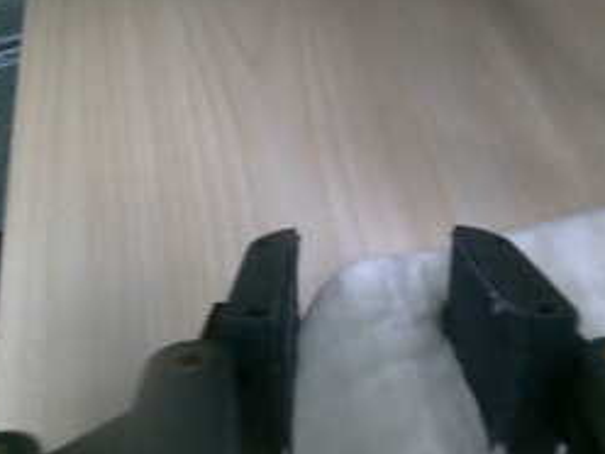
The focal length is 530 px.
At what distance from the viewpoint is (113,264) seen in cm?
12.8

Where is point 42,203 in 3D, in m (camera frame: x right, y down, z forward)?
(-0.066, -0.006, 0.139)

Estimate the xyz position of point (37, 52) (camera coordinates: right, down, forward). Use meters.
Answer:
(-0.081, -0.054, 0.168)

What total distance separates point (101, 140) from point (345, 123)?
6.6 centimetres

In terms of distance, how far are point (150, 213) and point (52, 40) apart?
77 millimetres

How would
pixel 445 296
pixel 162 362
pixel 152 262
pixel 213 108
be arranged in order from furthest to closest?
1. pixel 213 108
2. pixel 152 262
3. pixel 445 296
4. pixel 162 362

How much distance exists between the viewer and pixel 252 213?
129 millimetres

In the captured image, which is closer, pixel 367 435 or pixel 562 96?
pixel 367 435

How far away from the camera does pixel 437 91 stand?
14.0cm

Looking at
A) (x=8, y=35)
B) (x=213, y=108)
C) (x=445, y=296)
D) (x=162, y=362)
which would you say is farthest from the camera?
(x=8, y=35)

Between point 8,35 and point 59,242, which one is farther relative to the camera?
point 8,35

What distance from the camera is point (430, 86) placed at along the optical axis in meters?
0.142

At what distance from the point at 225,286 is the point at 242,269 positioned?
1.52 inches

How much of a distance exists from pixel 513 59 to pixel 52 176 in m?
0.127

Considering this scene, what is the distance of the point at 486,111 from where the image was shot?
5.33 inches

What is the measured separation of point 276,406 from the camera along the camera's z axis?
0.071 meters

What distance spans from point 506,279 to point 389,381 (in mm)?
26

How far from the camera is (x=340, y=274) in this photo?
3.85 inches

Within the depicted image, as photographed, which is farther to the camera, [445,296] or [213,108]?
[213,108]

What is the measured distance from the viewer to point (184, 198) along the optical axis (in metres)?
0.134

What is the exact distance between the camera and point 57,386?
0.375 feet

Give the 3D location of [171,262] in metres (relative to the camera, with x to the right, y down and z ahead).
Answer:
(-0.030, 0.008, 0.126)

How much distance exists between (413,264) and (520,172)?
0.047 m
